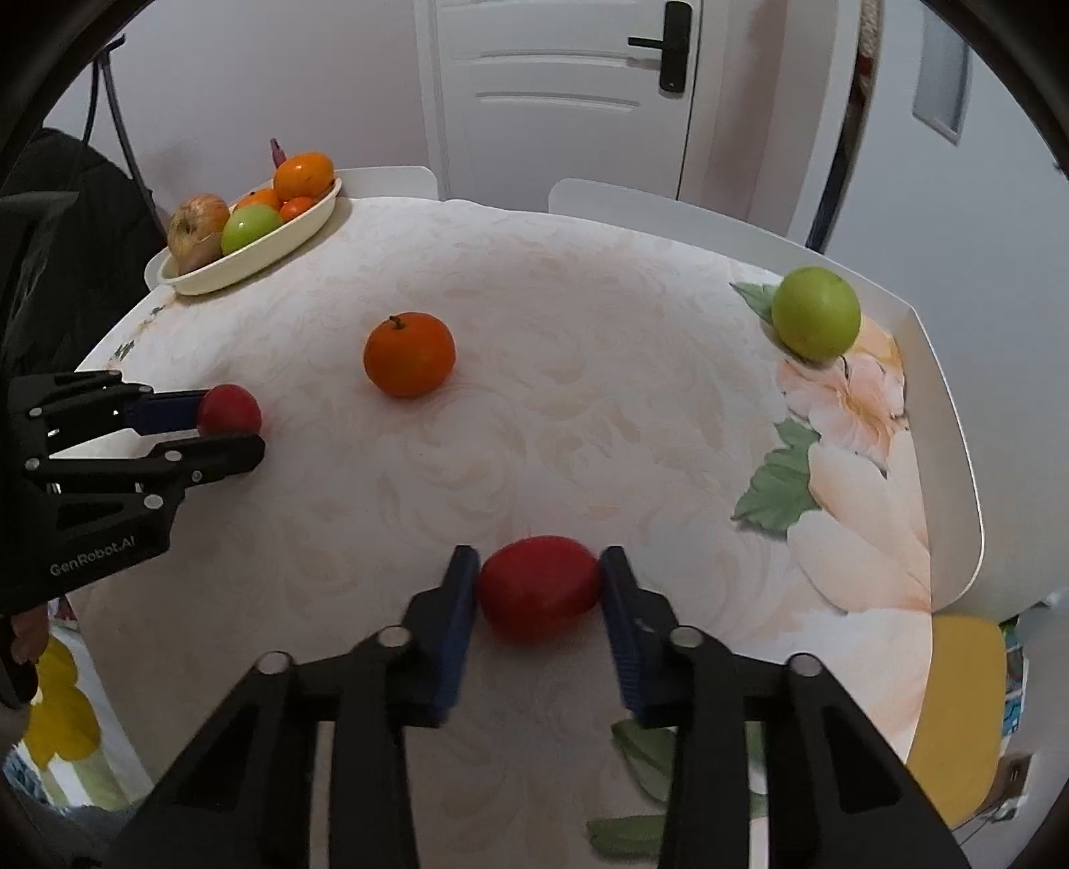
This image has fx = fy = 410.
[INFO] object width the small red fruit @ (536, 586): 3.4 centimeters
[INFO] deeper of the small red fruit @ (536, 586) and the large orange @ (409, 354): The large orange
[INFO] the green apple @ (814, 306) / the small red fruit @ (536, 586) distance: 18.2 centimeters
